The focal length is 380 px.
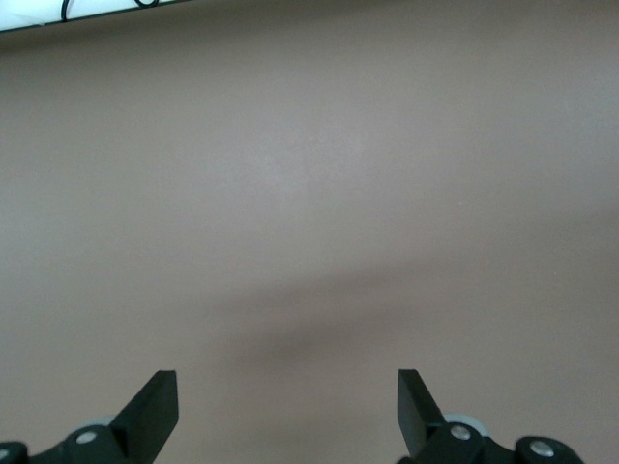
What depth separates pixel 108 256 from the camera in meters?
0.552

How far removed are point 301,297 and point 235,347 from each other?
12.6cm

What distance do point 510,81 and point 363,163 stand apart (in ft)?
0.798

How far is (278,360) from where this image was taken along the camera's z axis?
566 mm

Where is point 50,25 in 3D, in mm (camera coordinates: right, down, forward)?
(-373, -300, 530)

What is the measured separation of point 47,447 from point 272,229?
1.572 ft

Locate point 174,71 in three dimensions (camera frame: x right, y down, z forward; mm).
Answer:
(-197, -236, 532)

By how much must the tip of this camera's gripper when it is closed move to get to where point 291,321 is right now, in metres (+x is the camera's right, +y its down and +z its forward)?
(-0.021, 0.065, 0.397)

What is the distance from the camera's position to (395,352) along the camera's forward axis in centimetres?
56.7

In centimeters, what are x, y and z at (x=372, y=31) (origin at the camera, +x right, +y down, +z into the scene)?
(8.6, -29.2, 53.0)

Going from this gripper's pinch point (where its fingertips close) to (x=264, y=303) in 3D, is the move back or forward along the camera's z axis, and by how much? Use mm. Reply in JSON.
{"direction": "forward", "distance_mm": 395}

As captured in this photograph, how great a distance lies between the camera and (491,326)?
0.565 meters

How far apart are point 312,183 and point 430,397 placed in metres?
0.442

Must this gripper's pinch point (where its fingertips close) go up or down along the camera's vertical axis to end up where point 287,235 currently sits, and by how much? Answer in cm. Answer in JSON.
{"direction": "up", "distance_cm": 6.3}

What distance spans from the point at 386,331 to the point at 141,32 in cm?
56.0

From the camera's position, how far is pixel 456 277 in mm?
559

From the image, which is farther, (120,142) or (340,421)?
(340,421)

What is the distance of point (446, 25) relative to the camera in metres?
0.530

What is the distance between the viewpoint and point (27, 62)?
53.0cm

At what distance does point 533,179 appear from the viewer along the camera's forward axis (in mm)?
549

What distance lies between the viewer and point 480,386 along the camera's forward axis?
571mm

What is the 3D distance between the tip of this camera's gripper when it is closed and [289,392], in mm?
443

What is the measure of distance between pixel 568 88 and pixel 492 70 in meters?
0.114
